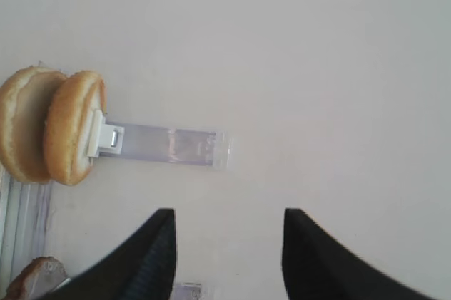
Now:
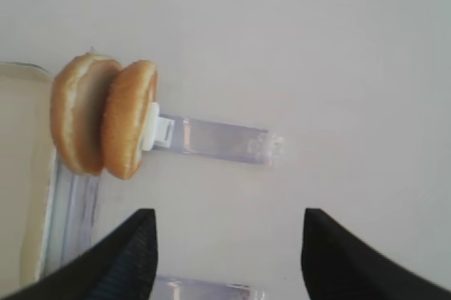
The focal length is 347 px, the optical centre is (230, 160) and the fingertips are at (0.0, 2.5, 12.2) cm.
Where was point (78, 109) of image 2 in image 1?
[19, 118]
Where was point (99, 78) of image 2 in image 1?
[42, 88]
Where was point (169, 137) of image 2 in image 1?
[119, 144]
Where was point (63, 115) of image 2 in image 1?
[3, 125]
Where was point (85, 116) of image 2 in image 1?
[26, 125]
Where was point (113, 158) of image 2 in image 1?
[54, 164]
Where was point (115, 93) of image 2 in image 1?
[55, 102]
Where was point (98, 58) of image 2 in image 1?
[42, 70]
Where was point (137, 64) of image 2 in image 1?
[78, 74]
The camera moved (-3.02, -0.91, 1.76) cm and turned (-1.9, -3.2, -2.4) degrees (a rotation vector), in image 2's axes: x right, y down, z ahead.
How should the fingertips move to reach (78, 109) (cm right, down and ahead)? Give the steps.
Same point in image 1: (19, 118)
Lens distortion: small
Without the rotation = (19, 118) rotated by (1.9, 3.2, 2.4) degrees = (46, 100)
Disparity in x = 46 - 78 = -32 px
Pixels from centre = 46 - 230 = -184 px
Depth = (focal length * move right - pixels from centre * move ahead) / disparity = (347 * (-3.02) - (-184) * 1.76) / (-32) = (-1047.94 - (-323.84)) / (-32) = -724.1 / (-32) = 22.6 cm
Right of the camera = (x - centre x) * depth / focal length = (78 - 230) * 22.6 / 347 = -9.9 cm
Down from the camera = (y - centre y) * depth / focal length = (109 - 160) * 22.6 / 347 = -3.3 cm
From the fingertips = (right, down, depth) - fingertips = (-9.9, -3.3, 22.6) - (0.0, 2.5, 12.2) = (-9.9, -5.8, 10.4) cm
Would closing now pinch that exact spot? no
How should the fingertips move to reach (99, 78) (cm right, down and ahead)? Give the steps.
Same point in image 1: (42, 88)
Lens distortion: small
Without the rotation = (42, 88) rotated by (1.9, 3.2, 2.4) degrees = (68, 71)
Disparity in x = 68 - 99 = -31 px
Pixels from centre = 68 - 230 = -162 px
Depth = (focal length * move right - pixels from centre * move ahead) / disparity = (347 * (-3.02) - (-162) * 1.76) / (-31) = (-1047.94 - (-285.12)) / (-31) = -762.82 / (-31) = 24.6 cm
Right of the camera = (x - centre x) * depth / focal length = (99 - 230) * 24.6 / 347 = -9.3 cm
Down from the camera = (y - centre y) * depth / focal length = (78 - 160) * 24.6 / 347 = -5.8 cm
From the fingertips = (right, down, depth) - fingertips = (-9.3, -5.8, 24.6) - (0.0, 2.5, 12.2) = (-9.3, -8.3, 12.4) cm
Would closing now pinch that exact spot? no
